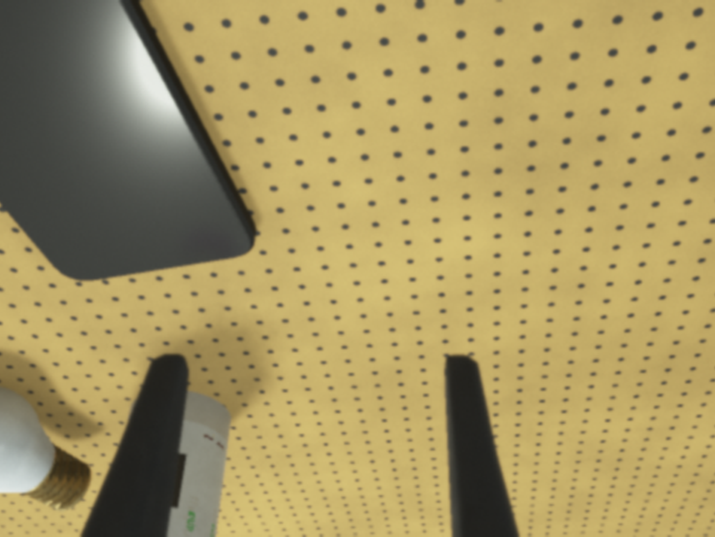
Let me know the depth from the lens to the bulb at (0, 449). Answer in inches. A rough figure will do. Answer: 14 inches
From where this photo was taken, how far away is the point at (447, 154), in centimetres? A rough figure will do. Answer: 26 centimetres
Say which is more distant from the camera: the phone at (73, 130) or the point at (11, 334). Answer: the point at (11, 334)
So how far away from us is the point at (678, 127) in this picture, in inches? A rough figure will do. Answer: 10 inches
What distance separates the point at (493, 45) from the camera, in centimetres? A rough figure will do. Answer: 23 centimetres
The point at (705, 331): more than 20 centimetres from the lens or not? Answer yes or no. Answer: yes
